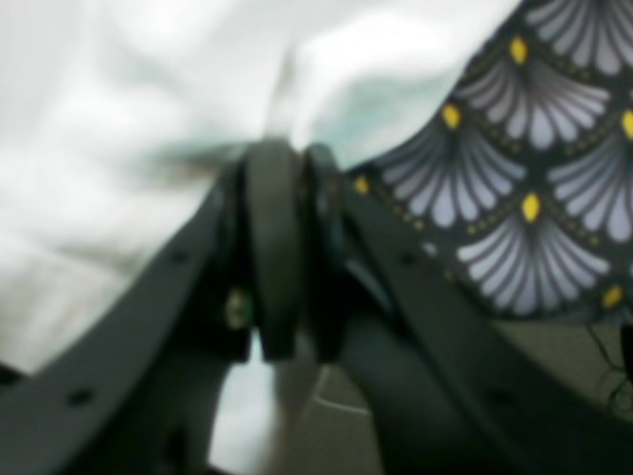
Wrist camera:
In the real scene, the point at column 145, row 143 and the point at column 465, row 348 are separated by 3.6 inches, point to point.
Checking the point at column 99, row 76 against the point at column 465, row 348, the one with less depth is the point at column 465, row 348.
Between the point at column 217, row 251 and the point at column 145, row 143, the lens is nearest to the point at column 217, row 251.
The real-world distance between the point at column 99, row 76 and the point at column 119, row 50 is approximately 0.3 inches.
Measured from the camera, the point at column 419, row 418 is 2.8 inches away.
The estimated depth of the point at column 119, row 50 from the camera is 4.8 inches.
Along the camera's viewing axis, the point at column 213, row 110 is 4.8 inches out.
In the real scene, the point at column 213, row 110 and the point at column 217, row 251 are separated by 1.9 inches, point to point.
